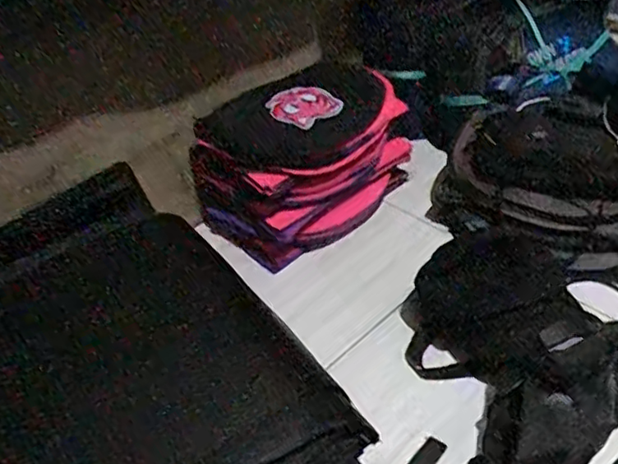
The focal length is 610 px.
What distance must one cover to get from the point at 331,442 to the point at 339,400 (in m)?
0.040

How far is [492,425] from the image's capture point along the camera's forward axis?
0.681 metres

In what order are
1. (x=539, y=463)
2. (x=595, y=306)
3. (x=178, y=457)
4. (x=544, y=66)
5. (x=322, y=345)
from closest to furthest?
1. (x=178, y=457)
2. (x=539, y=463)
3. (x=595, y=306)
4. (x=322, y=345)
5. (x=544, y=66)

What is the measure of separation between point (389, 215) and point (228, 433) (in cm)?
62.5

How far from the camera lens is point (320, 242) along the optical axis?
101.9cm

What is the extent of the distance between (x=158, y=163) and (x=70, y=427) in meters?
0.553

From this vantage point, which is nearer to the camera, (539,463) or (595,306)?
(539,463)

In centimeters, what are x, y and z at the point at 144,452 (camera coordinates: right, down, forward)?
(-12.5, 16.8, 47.6)

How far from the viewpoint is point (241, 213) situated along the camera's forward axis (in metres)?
1.069

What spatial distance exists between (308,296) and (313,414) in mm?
385

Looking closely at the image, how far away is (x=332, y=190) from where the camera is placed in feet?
3.189

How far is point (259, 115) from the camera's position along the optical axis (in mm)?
1004

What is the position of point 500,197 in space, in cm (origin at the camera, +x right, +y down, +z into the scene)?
(27.7, -5.0, 86.5)

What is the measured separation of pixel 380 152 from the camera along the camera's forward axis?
102.3 centimetres

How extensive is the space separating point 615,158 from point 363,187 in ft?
1.289

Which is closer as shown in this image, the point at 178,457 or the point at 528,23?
the point at 178,457

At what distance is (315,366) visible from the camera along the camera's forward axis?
539 millimetres

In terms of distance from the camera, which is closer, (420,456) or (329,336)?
(420,456)

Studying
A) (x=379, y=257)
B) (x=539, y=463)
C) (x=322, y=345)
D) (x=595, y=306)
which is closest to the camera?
(x=539, y=463)

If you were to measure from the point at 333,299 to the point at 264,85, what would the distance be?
35.4 centimetres

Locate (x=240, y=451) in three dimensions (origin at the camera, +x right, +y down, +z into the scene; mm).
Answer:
(-57, 184, 519)

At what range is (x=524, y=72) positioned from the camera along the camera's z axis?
1.056 meters

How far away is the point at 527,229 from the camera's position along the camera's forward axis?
841 mm
